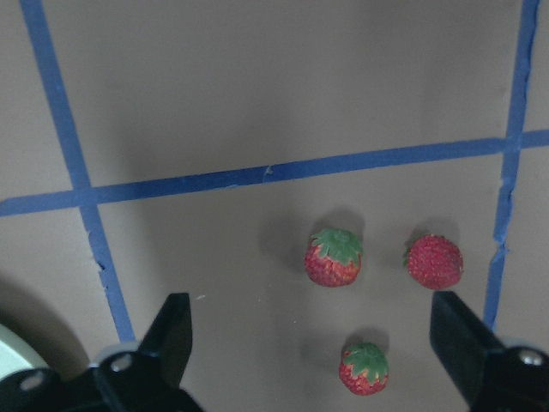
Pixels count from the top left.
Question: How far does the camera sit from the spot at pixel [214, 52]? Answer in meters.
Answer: 0.193 meters

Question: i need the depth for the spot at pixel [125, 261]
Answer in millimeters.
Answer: 231 millimeters

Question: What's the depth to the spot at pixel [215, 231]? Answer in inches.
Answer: 9.0 inches

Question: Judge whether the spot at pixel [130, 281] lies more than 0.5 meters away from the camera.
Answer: No

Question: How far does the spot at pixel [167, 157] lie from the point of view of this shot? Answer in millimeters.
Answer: 210 millimeters

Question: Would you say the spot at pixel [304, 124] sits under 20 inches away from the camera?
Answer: Yes

